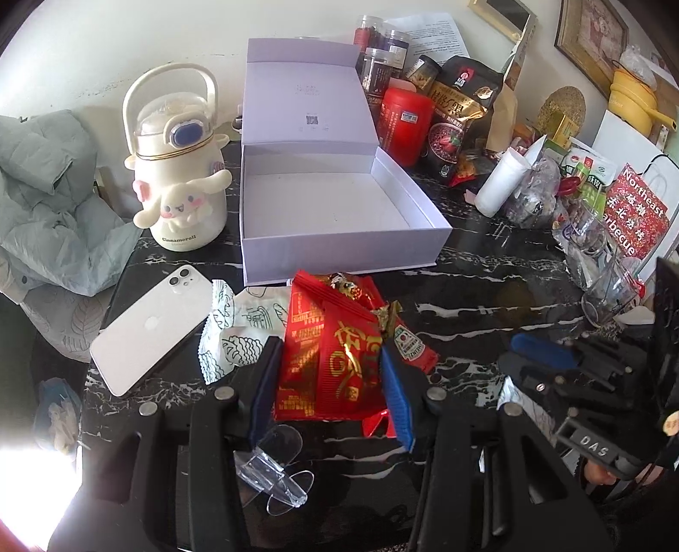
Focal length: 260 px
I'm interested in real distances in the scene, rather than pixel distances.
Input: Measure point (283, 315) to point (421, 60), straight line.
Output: approximately 60.8 centimeters
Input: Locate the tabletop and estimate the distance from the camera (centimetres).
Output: (490, 298), 29.6 centimeters
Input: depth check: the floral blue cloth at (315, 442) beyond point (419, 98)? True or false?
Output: can't see any floral blue cloth
